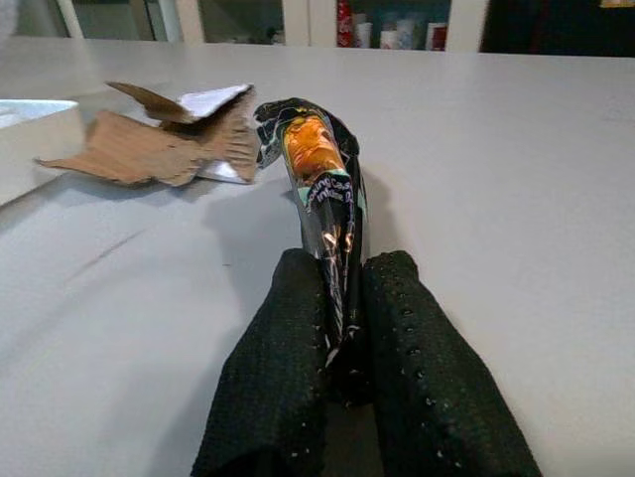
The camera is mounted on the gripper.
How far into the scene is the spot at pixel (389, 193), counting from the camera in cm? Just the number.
20.8

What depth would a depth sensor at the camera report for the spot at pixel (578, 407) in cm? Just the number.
9.9

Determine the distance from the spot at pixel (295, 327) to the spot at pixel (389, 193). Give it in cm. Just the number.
15.1

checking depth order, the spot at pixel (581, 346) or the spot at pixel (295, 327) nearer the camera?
spot at pixel (295, 327)

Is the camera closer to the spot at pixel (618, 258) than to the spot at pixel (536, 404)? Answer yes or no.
no

